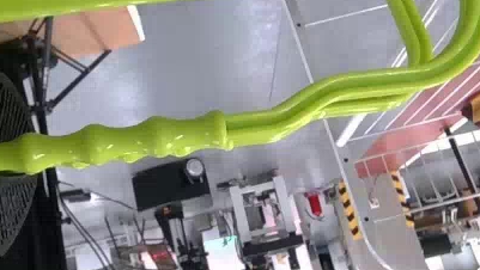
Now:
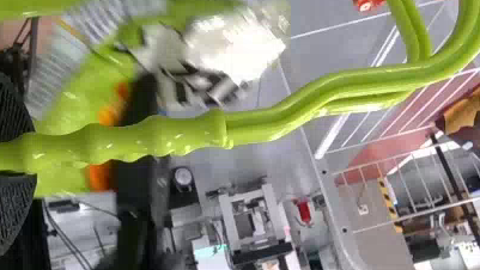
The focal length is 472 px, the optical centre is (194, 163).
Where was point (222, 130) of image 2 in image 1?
moved
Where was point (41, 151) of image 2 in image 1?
moved
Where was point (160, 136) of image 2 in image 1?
moved
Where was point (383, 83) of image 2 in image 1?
moved
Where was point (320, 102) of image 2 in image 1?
moved
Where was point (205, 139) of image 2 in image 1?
moved
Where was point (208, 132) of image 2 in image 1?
moved
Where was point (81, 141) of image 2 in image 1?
moved
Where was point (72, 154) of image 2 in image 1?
moved
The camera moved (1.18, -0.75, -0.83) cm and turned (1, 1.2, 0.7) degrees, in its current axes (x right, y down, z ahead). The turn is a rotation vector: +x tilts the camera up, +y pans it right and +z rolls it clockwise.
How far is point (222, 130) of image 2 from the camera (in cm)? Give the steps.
Match in image 1: it moved, so can't triangulate
Depth ≈ 15.4 cm
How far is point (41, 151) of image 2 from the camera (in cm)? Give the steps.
Match in image 1: it moved, so can't triangulate
Depth ≈ 14.7 cm
